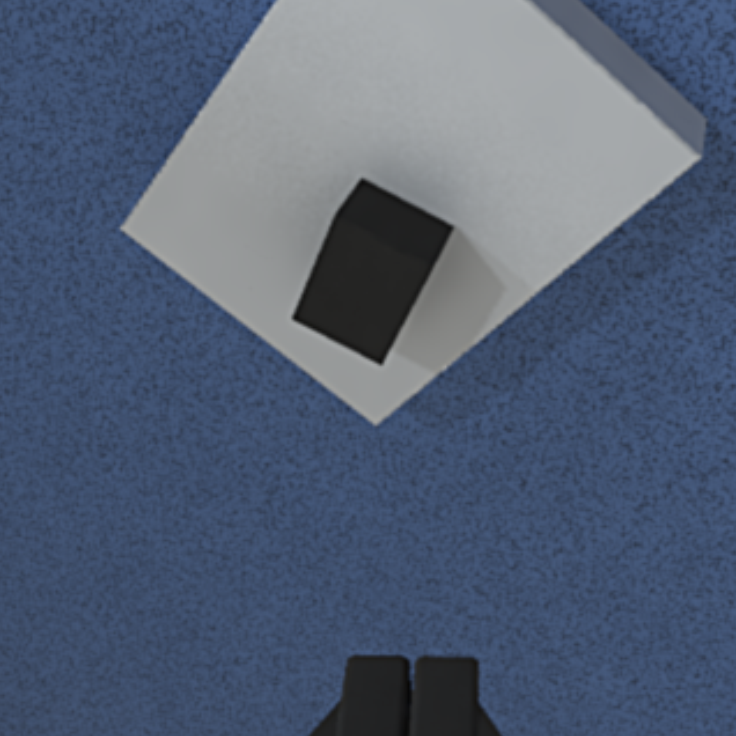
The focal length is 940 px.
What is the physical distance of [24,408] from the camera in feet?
1.56

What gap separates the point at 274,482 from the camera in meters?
0.45

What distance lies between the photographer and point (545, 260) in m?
0.29

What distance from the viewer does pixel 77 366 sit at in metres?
0.44

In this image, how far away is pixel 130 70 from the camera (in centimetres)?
32.6

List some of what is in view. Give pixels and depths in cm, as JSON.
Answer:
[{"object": "box", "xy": [422, 114], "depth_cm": 26.8}, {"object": "block", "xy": [371, 269], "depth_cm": 28.0}]

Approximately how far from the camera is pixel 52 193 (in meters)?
0.38

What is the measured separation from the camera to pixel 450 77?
257 millimetres

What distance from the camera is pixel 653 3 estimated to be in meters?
0.25
